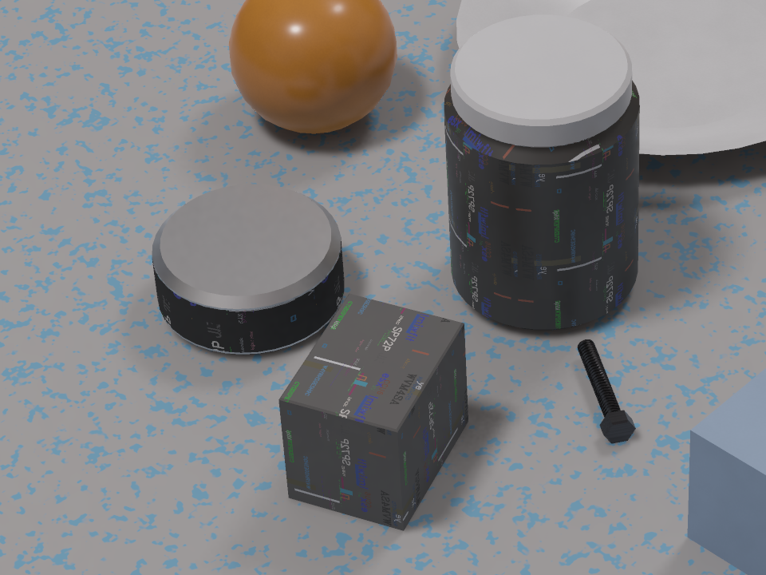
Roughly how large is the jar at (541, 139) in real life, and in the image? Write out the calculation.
Actual span ≈ 13.9 cm
Edges: (541, 14), (541, 330)
Span in pixels = 330 − 14 = 316 px
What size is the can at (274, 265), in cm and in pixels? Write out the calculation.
Actual span ≈ 8.4 cm
Edges: (154, 281), (341, 257)
Span in pixels = √((341 − 154)² + (281 − 257)²) = 189 px
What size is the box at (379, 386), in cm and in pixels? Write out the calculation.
Actual span ≈ 9.0 cm
Edges: (344, 513), (402, 308)
Span in pixels = √((402 − 344)² + (513 − 308)²) = 213 px
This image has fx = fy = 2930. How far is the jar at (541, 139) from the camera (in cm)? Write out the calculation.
Depth = focal length × actual span / span in pixels = 2930 × 13.9 / 316 = 128.9 cm
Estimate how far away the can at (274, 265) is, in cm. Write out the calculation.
Depth = focal length × actual span / span in pixels = 2930 × 8.4 / 189 = 130.2 cm
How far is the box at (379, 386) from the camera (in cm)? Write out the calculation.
Depth = focal length × actual span / span in pixels = 2930 × 9.0 / 213 = 123.8 cm
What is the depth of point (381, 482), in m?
1.21
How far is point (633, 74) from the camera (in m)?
1.44
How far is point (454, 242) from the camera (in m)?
1.30
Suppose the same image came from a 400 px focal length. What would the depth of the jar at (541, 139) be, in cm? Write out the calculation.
Depth = focal length × actual span / span in pixels = 400 × 13.9 / 316 = 17.6 cm
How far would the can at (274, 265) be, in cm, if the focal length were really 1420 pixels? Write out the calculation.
Depth = focal length × actual span / span in pixels = 1420 × 8.4 / 189 = 63.1 cm
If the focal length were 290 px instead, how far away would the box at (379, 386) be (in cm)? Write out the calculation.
Depth = focal length × actual span / span in pixels = 290 × 9.0 / 213 = 12.3 cm
